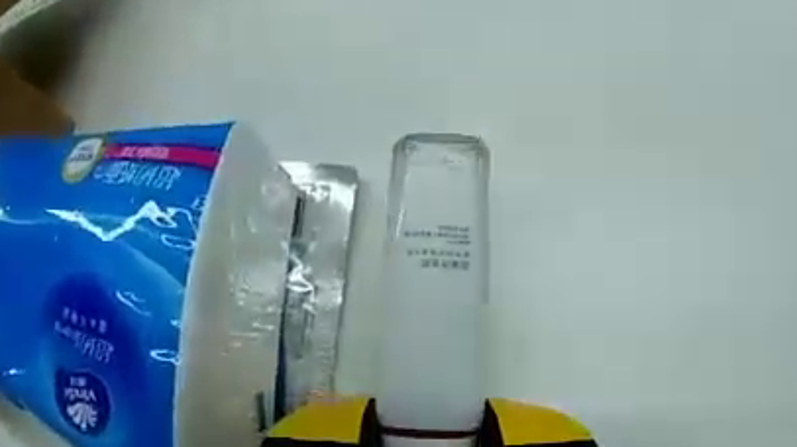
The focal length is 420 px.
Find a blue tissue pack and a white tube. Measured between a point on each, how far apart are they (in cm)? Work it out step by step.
Blue tissue pack: at (101, 289), depth ≈ 7.3 cm
White tube: at (434, 279), depth ≈ 9.9 cm
Gap in the image plane ≈ 7.6 cm
Depth gap = 9.9 - 7.3 = 2.6 cm
Total distance = √(gap in the image plane² + depth gap²) = √(7.6² + 2.6²) = 8.0 cm
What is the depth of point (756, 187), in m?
0.14
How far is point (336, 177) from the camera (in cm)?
14.3
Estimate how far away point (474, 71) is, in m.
0.16
